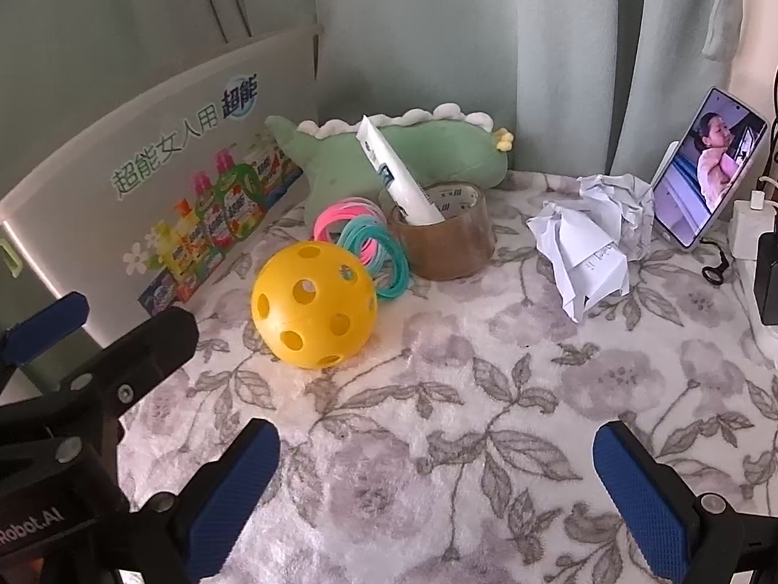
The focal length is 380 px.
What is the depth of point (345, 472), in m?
0.221
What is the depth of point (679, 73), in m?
0.264
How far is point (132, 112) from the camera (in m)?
0.202
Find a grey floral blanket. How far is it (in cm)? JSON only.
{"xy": [434, 525], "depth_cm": 19.1}
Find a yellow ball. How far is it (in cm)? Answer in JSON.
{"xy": [314, 303], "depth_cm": 23.1}
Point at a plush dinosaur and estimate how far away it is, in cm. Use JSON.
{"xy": [444, 145], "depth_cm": 34.7}
